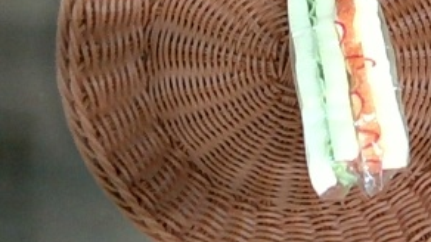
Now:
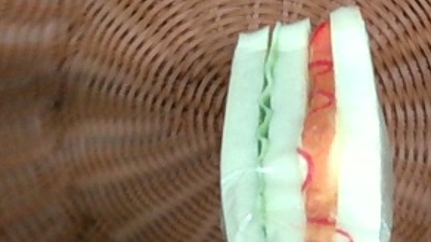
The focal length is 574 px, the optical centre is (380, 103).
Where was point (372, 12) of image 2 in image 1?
out of view
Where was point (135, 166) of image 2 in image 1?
[207, 100]
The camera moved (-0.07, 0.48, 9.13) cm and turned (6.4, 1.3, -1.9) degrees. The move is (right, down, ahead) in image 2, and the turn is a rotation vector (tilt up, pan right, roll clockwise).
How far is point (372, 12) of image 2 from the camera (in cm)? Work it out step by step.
Same point in image 1: out of view, so can't triangulate
Estimated depth ≈ 28.3 cm
